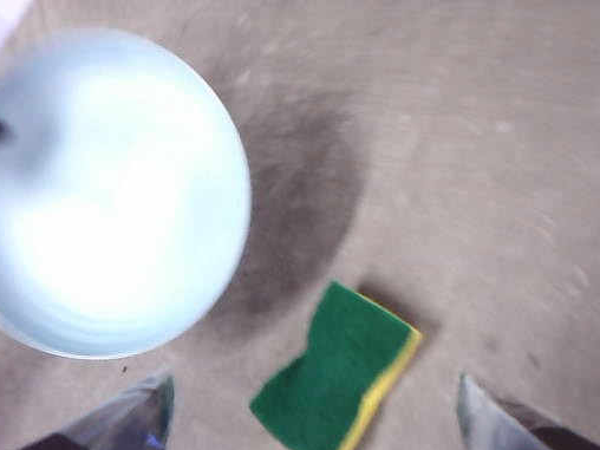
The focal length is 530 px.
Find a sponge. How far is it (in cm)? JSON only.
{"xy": [336, 376], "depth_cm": 31.3}
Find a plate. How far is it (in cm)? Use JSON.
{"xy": [108, 195], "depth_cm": 31.8}
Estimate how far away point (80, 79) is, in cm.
30.2
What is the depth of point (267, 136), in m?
0.46
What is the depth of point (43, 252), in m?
0.31
